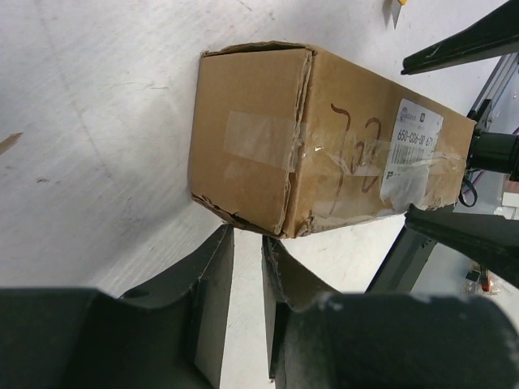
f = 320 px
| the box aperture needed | 2.7 in |
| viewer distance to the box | 4.8 in |
